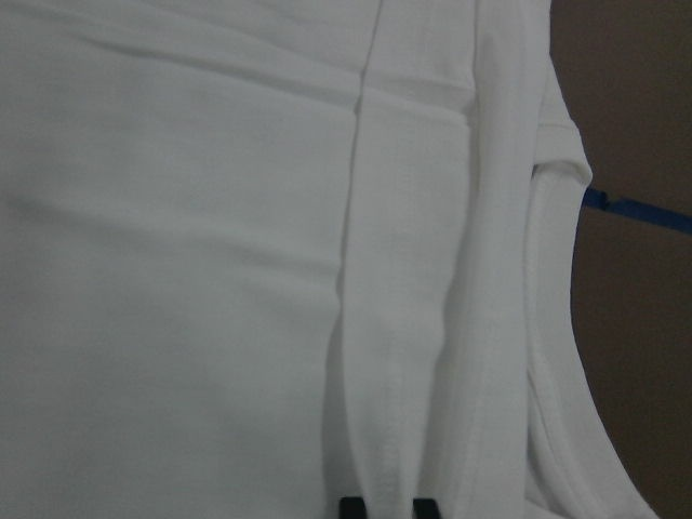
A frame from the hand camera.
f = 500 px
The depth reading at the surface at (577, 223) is 22.7 centimeters.
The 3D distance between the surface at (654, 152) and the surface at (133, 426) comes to 27.1 centimeters.
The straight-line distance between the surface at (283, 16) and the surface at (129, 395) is 15.2 centimeters.
